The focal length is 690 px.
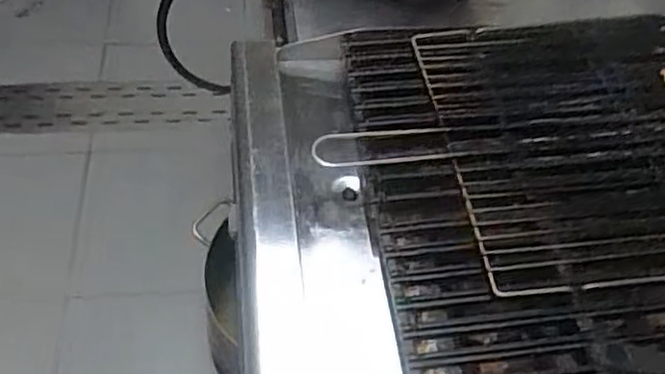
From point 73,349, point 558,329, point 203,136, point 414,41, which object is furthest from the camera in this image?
point 203,136

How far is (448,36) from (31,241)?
119.0 cm

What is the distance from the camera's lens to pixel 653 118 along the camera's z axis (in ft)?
2.332

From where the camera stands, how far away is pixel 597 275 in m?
0.604

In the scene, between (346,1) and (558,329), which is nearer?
(558,329)

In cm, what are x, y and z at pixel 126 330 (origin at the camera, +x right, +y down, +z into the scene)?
(-43.4, 30.2, 148.4)

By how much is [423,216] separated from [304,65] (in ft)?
0.885

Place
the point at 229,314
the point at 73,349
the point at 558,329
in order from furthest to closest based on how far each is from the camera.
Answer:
the point at 73,349
the point at 229,314
the point at 558,329

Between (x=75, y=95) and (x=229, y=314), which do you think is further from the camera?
(x=75, y=95)

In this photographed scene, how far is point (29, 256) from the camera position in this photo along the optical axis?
62.27 inches

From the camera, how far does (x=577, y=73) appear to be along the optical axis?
75.6 centimetres

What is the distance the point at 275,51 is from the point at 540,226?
0.366m

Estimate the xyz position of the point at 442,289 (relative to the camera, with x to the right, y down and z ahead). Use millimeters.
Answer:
(95, 89, 610)

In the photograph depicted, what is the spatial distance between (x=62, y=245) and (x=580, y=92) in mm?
1256

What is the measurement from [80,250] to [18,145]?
31.7 cm

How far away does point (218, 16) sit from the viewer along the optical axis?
130.0 centimetres

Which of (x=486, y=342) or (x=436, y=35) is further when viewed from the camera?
(x=436, y=35)

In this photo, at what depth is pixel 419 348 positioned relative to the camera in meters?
0.588

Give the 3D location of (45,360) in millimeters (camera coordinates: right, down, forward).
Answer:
(-612, 368, 1498)

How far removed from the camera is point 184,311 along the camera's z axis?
1461 mm

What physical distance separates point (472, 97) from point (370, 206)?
0.572 ft

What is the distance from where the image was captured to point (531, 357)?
0.580 metres

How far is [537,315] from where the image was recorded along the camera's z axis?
23.29 inches
